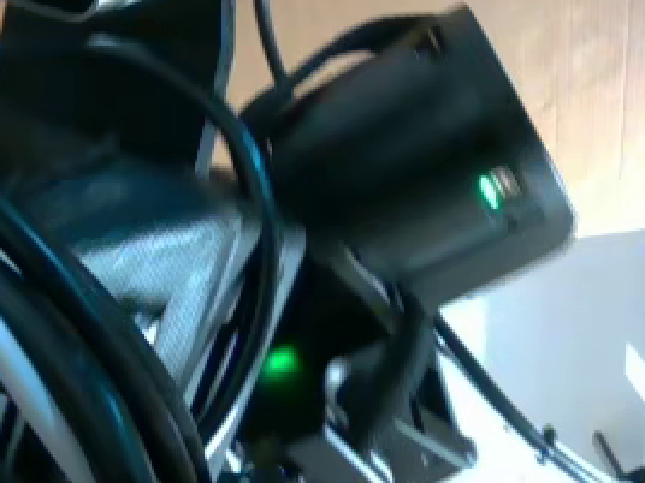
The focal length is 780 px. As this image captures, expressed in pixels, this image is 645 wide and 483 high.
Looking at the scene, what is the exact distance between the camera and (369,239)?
193 mm

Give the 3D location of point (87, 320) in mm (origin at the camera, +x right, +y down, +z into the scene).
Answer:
(-26, 9, 84)

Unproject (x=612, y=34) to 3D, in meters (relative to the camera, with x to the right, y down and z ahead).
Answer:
(0.298, -0.218, 0.869)

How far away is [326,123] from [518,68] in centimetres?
73.0

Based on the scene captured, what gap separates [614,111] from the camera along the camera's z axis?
91.3 centimetres

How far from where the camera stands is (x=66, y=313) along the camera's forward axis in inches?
3.29

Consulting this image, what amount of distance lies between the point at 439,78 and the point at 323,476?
0.116 metres

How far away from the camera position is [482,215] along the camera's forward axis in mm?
187

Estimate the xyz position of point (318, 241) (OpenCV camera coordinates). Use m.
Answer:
(-0.002, 0.000, 0.195)

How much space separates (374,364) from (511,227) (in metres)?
0.055

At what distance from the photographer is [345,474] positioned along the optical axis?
0.228 metres

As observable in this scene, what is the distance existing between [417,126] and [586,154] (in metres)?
0.802

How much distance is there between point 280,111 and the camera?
207 millimetres

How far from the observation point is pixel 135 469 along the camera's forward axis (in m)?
0.079

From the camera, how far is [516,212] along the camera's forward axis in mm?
187

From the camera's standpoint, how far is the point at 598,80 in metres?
0.893

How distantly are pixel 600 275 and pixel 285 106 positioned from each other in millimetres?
4152
